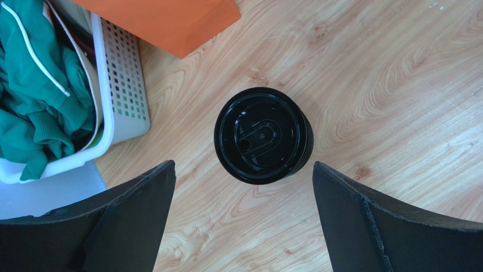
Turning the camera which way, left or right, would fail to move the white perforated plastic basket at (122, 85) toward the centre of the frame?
right

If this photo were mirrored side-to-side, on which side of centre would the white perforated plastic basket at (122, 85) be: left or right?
right

